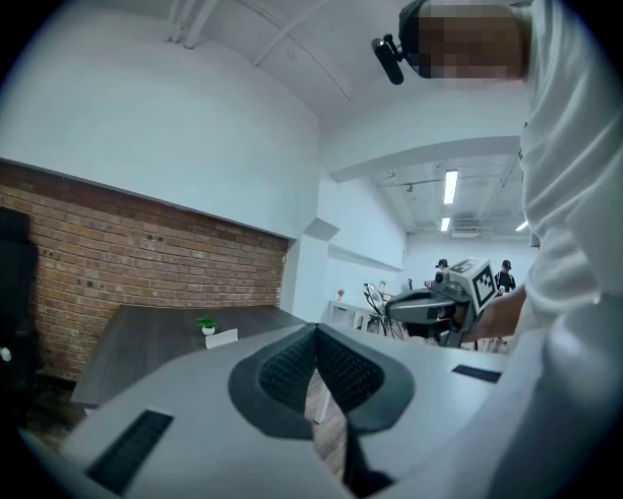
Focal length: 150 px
Q1. In this photo, does the surface at <272, 283> lie less than 1.9 m from the point the shot was taken from?
A1. yep

Q2. Depth estimate for the surface at <293, 175>, please. (Unit: meters) Tell me briefly.
A2. Maybe 1.40 m.

Q3. What depth would a depth sensor at the camera report for the surface at <435, 144>? (Unit: meters) Tell me briefly.
A3. The surface at <435, 144> sits about 0.82 m away.

Q4. Estimate depth: the surface at <222, 367>. (Unit: meters) Tell me briefly.
A4. That's 0.05 m.

